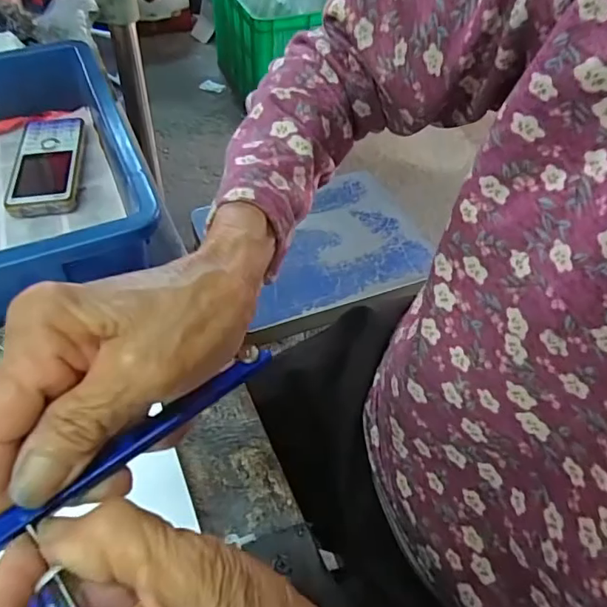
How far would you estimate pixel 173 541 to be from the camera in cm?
14.8

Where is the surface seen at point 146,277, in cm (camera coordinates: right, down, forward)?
(-5.5, -1.0, 17.5)

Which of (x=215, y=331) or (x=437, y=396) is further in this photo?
(x=437, y=396)

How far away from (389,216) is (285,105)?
1.097 m

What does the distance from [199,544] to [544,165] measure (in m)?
0.185

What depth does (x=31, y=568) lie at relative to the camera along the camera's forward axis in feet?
0.477

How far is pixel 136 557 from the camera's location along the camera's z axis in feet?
0.469

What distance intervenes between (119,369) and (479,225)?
0.167 m

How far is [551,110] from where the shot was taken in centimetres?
18.9

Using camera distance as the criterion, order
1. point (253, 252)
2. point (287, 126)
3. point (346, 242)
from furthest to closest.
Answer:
point (346, 242) → point (287, 126) → point (253, 252)

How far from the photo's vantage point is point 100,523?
0.482 feet

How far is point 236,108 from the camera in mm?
1992

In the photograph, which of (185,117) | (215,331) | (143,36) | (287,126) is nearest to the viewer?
(215,331)

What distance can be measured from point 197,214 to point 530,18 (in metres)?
1.173

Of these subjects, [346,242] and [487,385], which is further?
[346,242]

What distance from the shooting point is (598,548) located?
0.704 feet

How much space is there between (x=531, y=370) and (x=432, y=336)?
52mm

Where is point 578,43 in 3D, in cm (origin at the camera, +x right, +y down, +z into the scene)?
(9.3, -9.0, 17.2)

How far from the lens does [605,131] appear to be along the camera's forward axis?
0.599ft

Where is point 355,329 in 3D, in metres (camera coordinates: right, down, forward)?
(0.046, 0.021, 0.474)

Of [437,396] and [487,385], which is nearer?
[487,385]

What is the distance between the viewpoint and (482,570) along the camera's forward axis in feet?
0.916

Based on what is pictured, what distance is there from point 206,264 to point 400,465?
188 millimetres
